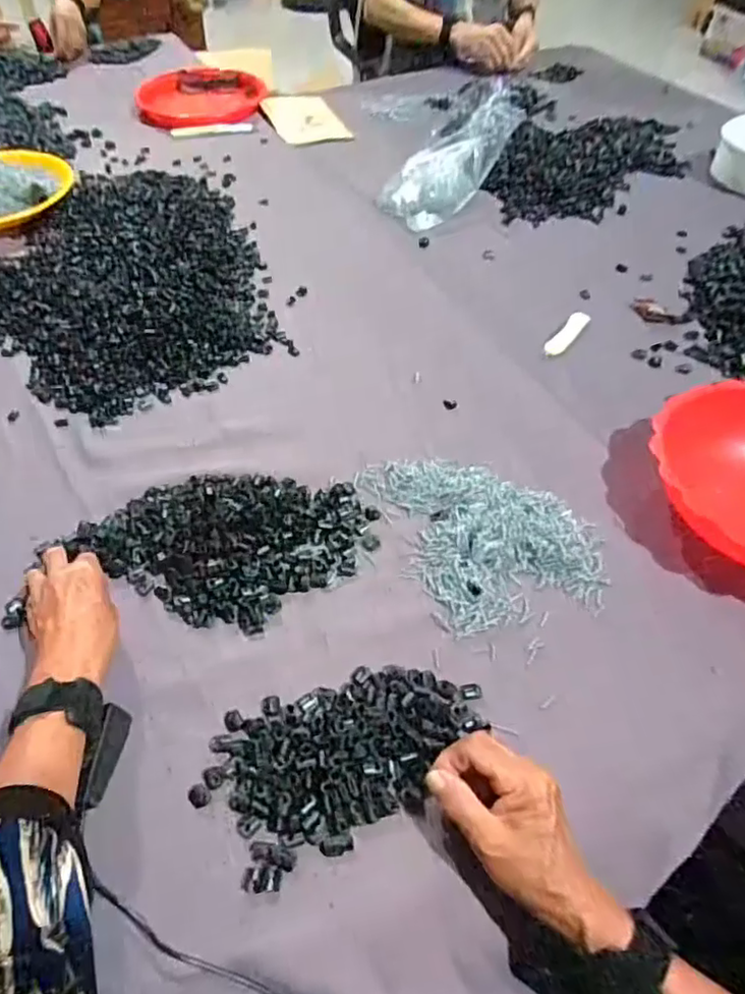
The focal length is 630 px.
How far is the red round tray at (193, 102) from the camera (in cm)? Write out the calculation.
Edge pixels: (135, 103), (268, 91)
Actual size ≈ 26.3 cm
Size in pixels = √((268 - 135)² + (103 - 91)²) = 134 px
Depth = focal length · actual size / size in pixels = 630 · 26.3 / 134 = 123.6 cm
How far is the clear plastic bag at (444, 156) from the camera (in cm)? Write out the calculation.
Edge pixels: (511, 89), (401, 222)
Actual size ≈ 27.0 cm
Size in pixels = √((511 - 401)² + (222 - 89)²) = 173 px
Depth = focal length · actual size / size in pixels = 630 · 27.0 / 173 = 98.3 cm
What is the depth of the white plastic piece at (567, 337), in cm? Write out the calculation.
Edge pixels: (586, 313), (547, 357)
Actual size ≈ 7.5 cm
Size in pixels = √((586 - 547)² + (357 - 313)²) = 59 px
Depth = focal length · actual size / size in pixels = 630 · 7.5 / 59 = 80.1 cm
